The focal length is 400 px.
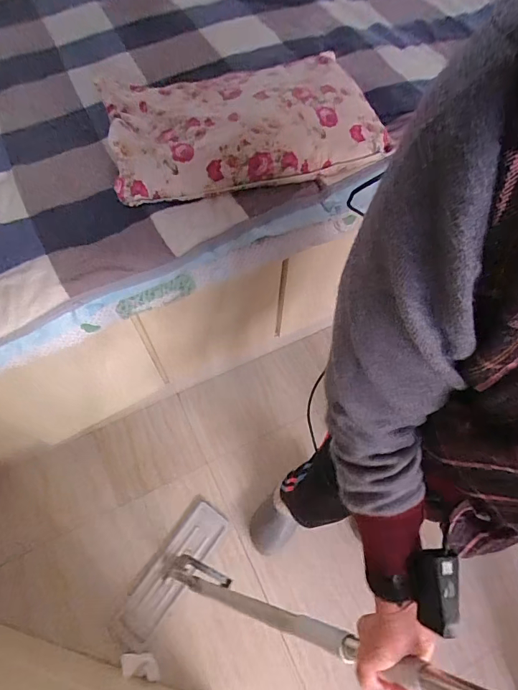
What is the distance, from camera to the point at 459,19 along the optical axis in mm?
1208

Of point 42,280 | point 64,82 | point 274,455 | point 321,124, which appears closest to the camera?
point 42,280

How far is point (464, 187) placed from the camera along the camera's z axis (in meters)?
0.148

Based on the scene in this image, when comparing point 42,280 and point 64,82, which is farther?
point 64,82

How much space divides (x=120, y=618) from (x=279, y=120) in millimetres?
1325

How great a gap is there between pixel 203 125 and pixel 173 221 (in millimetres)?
205

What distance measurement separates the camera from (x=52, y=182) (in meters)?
0.871

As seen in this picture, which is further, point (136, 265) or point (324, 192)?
point (324, 192)

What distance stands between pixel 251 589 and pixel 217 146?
3.813 ft

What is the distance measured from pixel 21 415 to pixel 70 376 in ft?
0.660

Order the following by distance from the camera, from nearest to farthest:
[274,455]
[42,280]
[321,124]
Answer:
[42,280] < [321,124] < [274,455]

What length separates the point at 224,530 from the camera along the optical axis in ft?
4.046

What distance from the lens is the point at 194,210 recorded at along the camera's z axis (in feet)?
2.707

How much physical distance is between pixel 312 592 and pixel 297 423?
49.6cm

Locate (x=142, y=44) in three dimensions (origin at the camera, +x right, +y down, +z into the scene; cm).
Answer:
(-31.9, -82.2, 109.9)

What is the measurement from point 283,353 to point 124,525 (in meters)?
0.781

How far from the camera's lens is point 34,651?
1.045 meters

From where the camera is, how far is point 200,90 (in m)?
0.902

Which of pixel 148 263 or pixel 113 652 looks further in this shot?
pixel 113 652

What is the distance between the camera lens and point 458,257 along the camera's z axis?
0.523 feet

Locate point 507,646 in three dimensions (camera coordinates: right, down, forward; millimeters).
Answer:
(688, 836, 1112)

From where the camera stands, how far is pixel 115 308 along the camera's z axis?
805 millimetres

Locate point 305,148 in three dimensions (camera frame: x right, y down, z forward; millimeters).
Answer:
(97, -404, 827)
